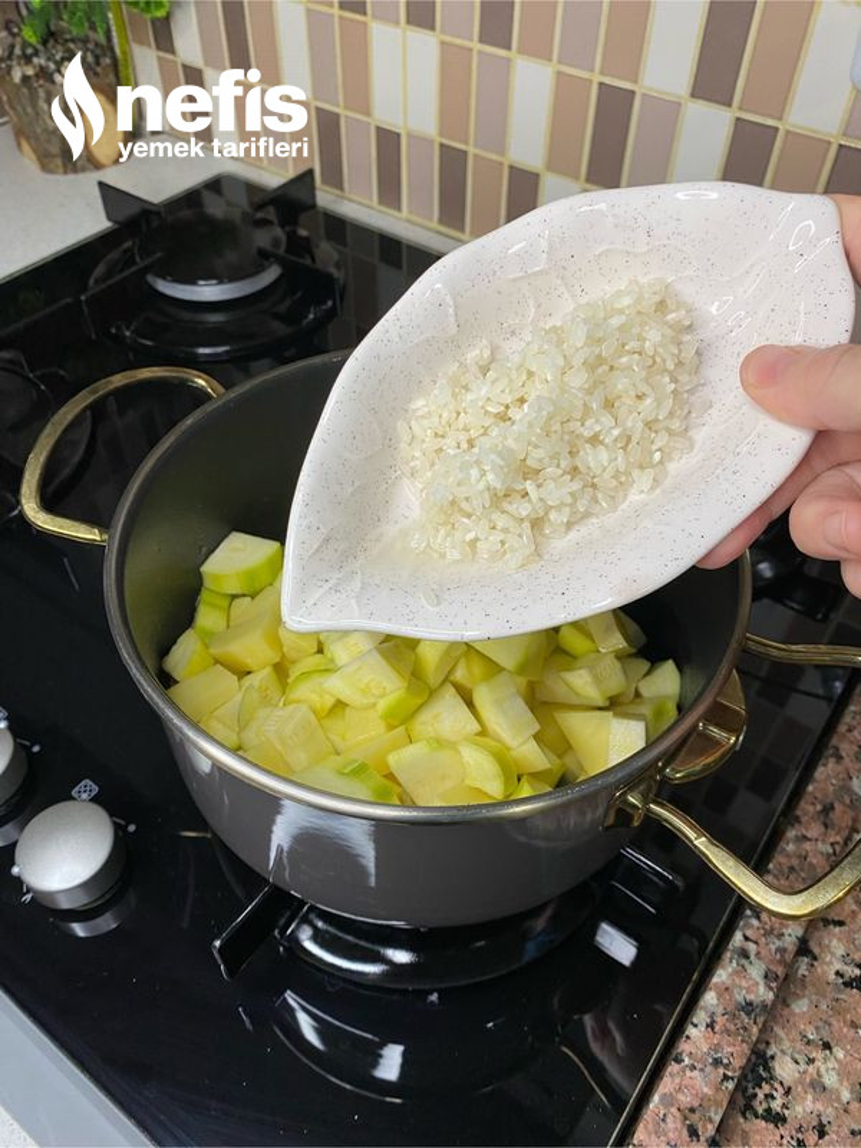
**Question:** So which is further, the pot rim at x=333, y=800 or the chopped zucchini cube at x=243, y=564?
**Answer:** It's the chopped zucchini cube.

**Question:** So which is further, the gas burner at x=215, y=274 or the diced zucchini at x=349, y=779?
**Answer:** It's the gas burner.

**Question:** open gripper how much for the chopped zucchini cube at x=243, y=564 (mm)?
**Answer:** Around 35 millimetres, I'd say.

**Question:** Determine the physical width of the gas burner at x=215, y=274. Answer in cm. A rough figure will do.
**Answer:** 13 centimetres, roughly.

